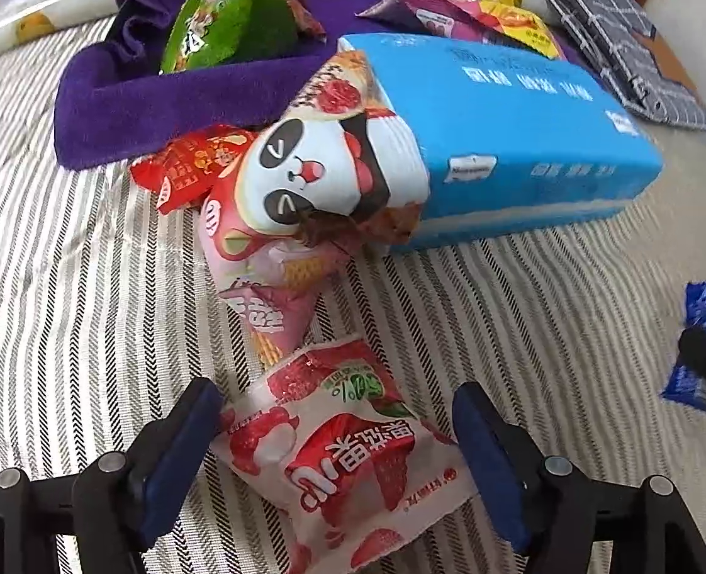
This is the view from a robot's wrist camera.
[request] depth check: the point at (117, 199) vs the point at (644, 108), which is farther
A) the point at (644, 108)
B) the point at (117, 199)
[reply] A
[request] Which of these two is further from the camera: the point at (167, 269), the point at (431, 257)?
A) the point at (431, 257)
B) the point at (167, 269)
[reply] A
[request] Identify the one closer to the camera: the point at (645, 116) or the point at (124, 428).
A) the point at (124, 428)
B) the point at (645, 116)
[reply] A
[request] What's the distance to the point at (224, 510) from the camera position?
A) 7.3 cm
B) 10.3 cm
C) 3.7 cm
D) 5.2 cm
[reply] B
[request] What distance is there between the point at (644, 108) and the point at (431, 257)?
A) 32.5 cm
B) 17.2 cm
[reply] A
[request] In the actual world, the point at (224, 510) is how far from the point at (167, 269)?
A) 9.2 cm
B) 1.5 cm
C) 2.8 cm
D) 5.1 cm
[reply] A
